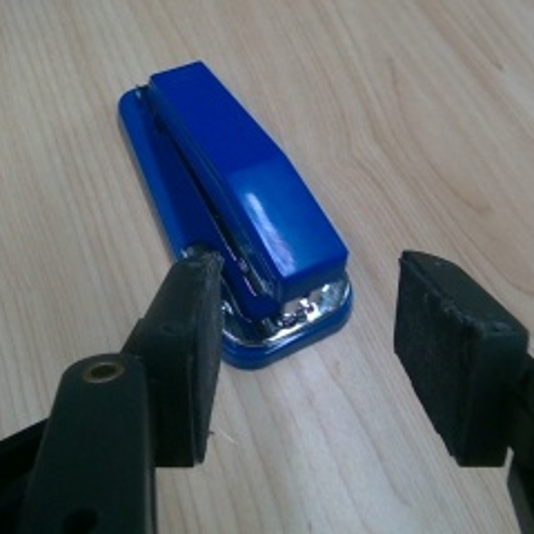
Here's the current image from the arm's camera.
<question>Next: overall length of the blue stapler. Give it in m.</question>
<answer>0.12 meters</answer>
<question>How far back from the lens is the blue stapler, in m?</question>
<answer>0.15 meters</answer>
